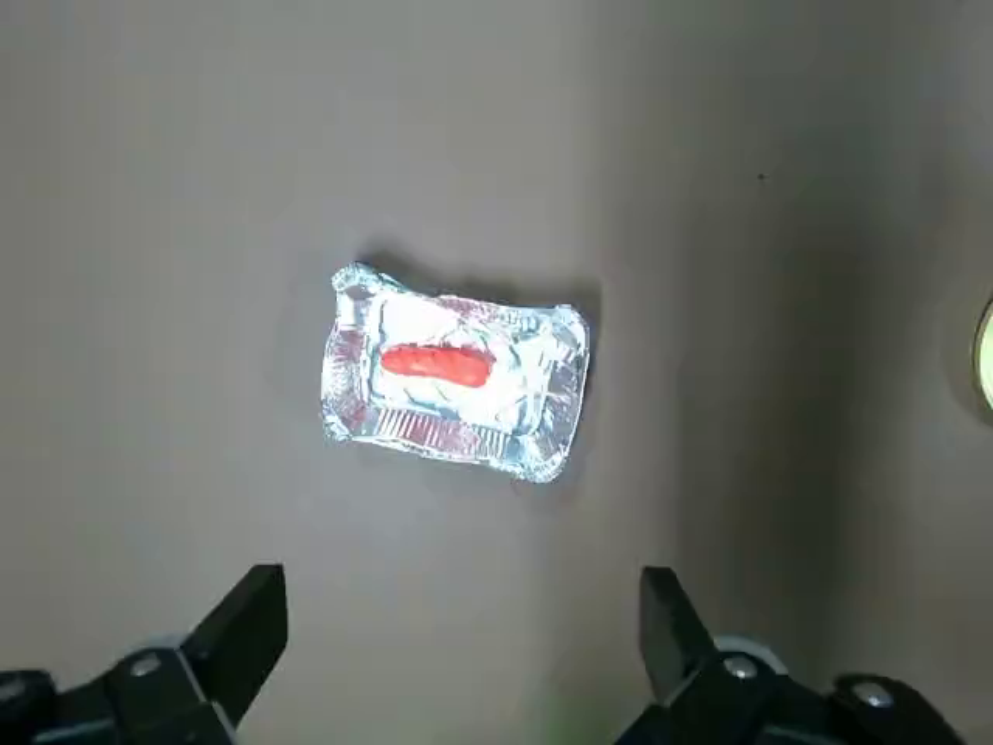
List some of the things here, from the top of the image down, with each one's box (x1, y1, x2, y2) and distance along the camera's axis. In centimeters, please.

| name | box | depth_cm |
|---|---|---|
| aluminum foil tray | [321, 264, 590, 483] | 53.3 |
| red sausage | [382, 345, 493, 388] | 53.1 |

